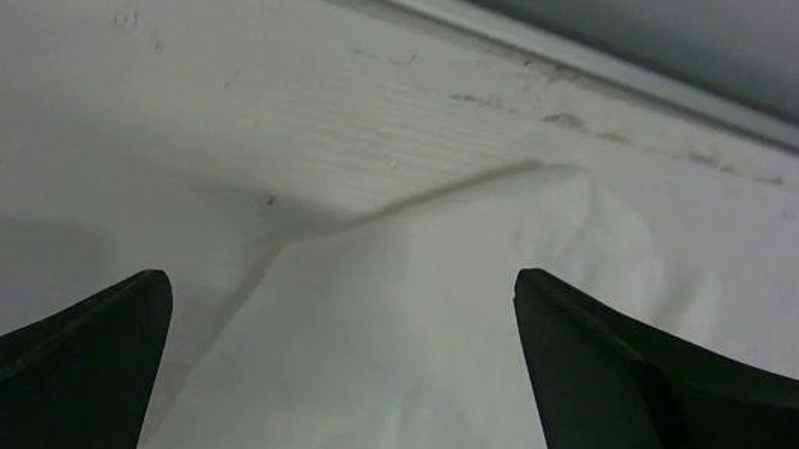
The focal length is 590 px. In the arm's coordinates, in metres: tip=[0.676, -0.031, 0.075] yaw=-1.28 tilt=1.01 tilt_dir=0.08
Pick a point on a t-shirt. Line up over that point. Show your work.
T-shirt: at (405, 361)
Going straight down, the gripper lands at: (296, 279)
Offset right in the image ≈ 0.040 m
Offset up in the image ≈ -0.030 m
Image right, in the arm's axes = (cos(yaw), sin(yaw)) = (cos(-1.28), sin(-1.28)) = (0.287, -0.958)
Image up, in the arm's axes = (-sin(yaw), cos(yaw)) = (0.958, 0.287)
Move = offset right × image right + offset up × image up = 0.040 × (0.287, -0.958) + (-0.030) × (0.958, 0.287) = (-0.017, -0.047) m
Goal = tip + move = (0.676, -0.031) + (-0.017, -0.047) = (0.659, -0.078) m
Length of the move = √((-0.017)² + (-0.047)²) = 0.050 m
Lined up already (within 0.02 m)? 0.050 ≥ 0.02, so no
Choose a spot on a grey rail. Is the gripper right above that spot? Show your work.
Grey rail: at (481, 12)
Going straight down, the gripper lands at: (296, 279)
Offset right in the image ≈ 0.078 m
Offset up in the image ≈ 0.108 m
Image right, in the arm's axes = (cos(yaw), sin(yaw)) = (cos(-1.28), sin(-1.28)) = (0.287, -0.958)
Image up, in the arm's axes = (-sin(yaw), cos(yaw)) = (0.958, 0.287)
Move = offset right × image right + offset up × image up = 0.078 × (0.287, -0.958) + 0.108 × (0.958, 0.287) = (0.126, -0.044) m
Goal = tip + move = (0.676, -0.031) + (0.126, -0.044) = (0.802, -0.075) m
Length of the move = √(0.126² + (-0.044)²) = 0.133 m
Lined up (within 0.02 m)? 0.133 ≥ 0.02, so no
